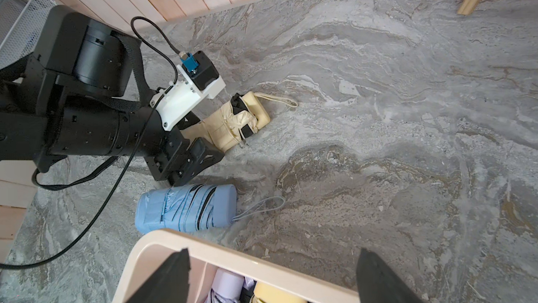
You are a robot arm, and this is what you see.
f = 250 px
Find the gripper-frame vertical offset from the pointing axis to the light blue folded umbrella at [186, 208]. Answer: Down by 0.170 m
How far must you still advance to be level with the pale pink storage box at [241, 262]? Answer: 0.064 m
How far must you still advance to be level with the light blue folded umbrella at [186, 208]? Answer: 0.202 m
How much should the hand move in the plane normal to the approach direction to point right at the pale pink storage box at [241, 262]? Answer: Left by 0.027 m, down by 0.087 m
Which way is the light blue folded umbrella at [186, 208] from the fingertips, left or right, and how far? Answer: Left by 0.128 m
